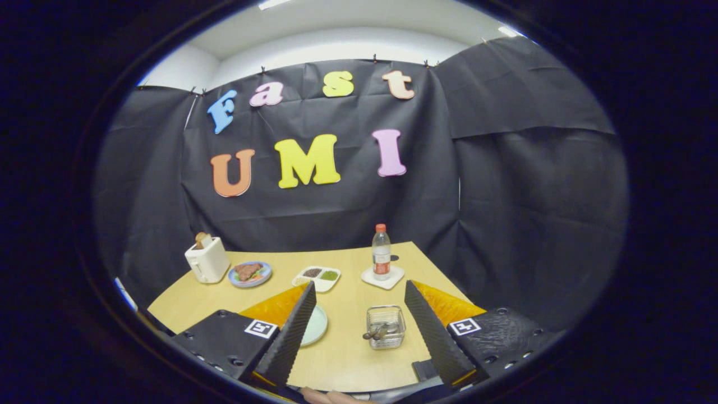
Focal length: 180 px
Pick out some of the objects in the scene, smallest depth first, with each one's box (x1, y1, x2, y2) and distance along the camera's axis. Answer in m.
white divided sauce dish: [292, 266, 341, 293]; 0.552 m
plastic bottle: [372, 224, 390, 281]; 0.556 m
cooked meat: [235, 263, 261, 281]; 0.562 m
blue plate: [228, 261, 272, 288]; 0.610 m
white square plate: [361, 265, 404, 290]; 0.611 m
yellow letter: [323, 71, 354, 97]; 0.835 m
orange letter: [210, 149, 255, 197]; 0.836 m
orange letter: [382, 71, 415, 99]; 0.861 m
yellow letter: [275, 134, 340, 189]; 0.930 m

